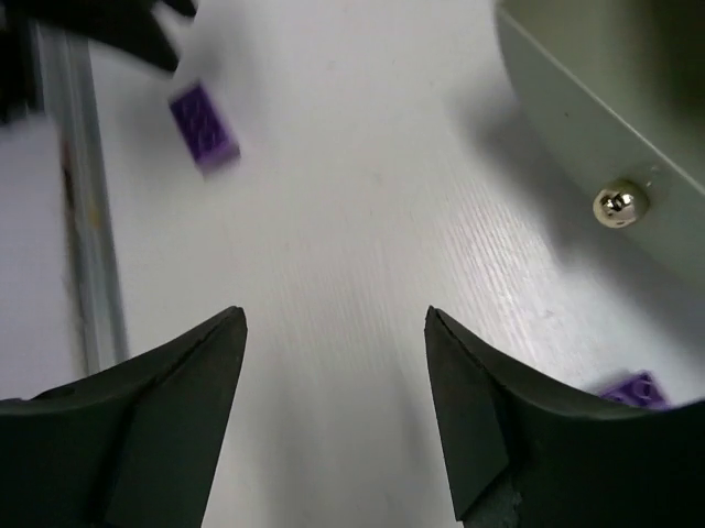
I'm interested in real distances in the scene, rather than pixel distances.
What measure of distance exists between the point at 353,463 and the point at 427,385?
0.065 m

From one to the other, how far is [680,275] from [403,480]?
0.182 meters

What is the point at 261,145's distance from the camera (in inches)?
12.58

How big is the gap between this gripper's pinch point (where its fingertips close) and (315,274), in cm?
14.2

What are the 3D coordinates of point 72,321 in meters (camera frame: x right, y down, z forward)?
(-0.211, 0.038, 0.321)

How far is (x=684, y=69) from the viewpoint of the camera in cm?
23.7

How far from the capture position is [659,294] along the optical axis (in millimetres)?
242

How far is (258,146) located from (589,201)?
0.228 meters

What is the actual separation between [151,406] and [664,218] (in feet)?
0.700

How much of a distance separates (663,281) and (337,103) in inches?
9.37

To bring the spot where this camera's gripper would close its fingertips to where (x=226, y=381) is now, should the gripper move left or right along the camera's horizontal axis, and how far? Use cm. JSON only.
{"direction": "left", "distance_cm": 3.1}

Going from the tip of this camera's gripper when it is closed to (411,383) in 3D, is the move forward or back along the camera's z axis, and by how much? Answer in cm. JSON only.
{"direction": "forward", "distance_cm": 11.2}

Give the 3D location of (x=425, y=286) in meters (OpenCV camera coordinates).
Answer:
(0.046, 0.010, 0.272)

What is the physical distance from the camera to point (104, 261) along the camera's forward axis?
1.082ft

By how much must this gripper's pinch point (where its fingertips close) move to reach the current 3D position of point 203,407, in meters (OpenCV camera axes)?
(-0.031, 0.018, -0.042)

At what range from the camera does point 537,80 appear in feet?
0.670

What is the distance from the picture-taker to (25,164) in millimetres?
361

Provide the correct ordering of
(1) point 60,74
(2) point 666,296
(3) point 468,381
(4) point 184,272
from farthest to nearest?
1. (1) point 60,74
2. (4) point 184,272
3. (2) point 666,296
4. (3) point 468,381

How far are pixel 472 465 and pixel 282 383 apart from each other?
0.200m

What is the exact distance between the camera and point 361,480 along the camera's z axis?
25.6 centimetres

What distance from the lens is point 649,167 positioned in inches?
7.02

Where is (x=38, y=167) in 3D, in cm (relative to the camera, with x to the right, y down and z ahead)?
(-26.4, -8.7, 35.8)

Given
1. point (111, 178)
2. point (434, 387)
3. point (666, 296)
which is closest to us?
point (434, 387)

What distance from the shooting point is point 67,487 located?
60mm

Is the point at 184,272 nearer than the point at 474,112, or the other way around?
the point at 474,112

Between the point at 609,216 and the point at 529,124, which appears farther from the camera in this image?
the point at 529,124

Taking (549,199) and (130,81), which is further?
(130,81)
